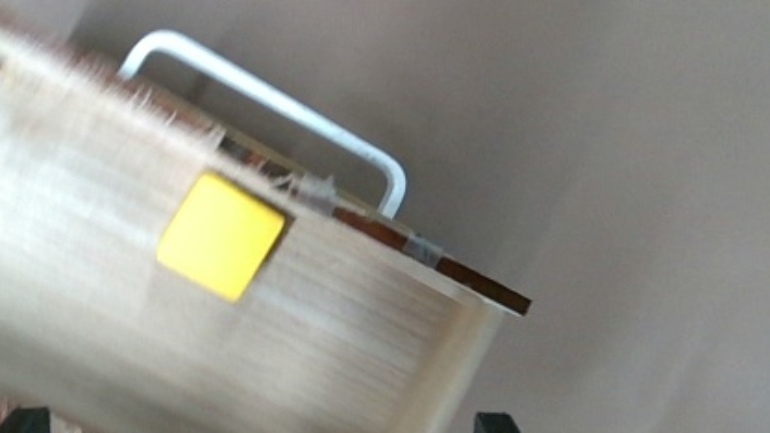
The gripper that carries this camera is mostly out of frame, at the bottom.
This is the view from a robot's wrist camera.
The in-plane displacement between the gripper axis and the yellow block at [223, 232] amounts to 1.4 in to the left and 0.1 in up.
Lining my fingers up with the handle at [169, 43] takes a sideways move of 3.6 in to the left.
The fingertips would draw even with the yellow block at [223, 232] after a forward move of 8.8 in.
Ignoring sideways offset, the handle at [169, 43] is ahead of the fingertips along the tool axis by 14.3 in.
For pointing at the handle at [169, 43], the required shift in the wrist image is up.
